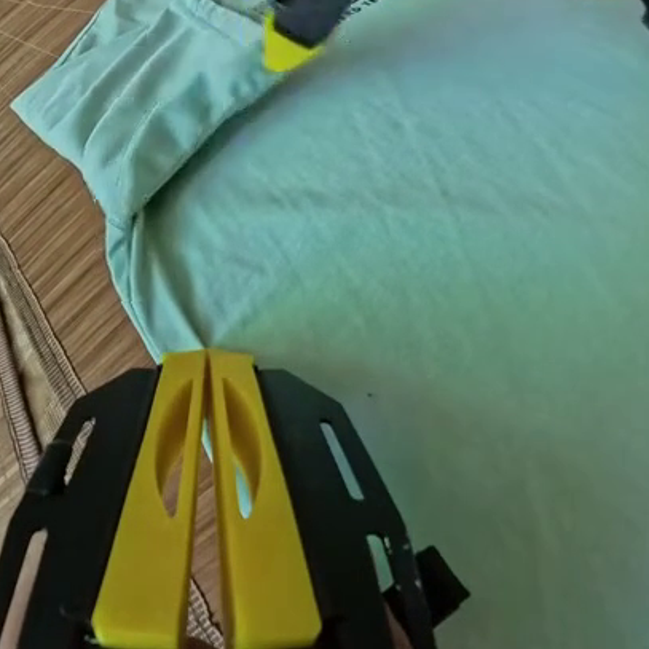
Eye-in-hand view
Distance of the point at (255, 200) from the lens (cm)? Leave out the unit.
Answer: 22.6
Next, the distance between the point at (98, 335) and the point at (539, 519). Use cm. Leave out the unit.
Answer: 21.6
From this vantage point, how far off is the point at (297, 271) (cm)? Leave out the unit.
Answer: 20.3
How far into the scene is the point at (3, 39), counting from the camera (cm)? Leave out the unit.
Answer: 52.6
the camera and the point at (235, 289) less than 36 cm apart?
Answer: yes
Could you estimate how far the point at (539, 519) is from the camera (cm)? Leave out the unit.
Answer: 13.8
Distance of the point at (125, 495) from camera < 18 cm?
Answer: yes
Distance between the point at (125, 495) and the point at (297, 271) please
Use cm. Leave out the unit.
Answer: 14.3
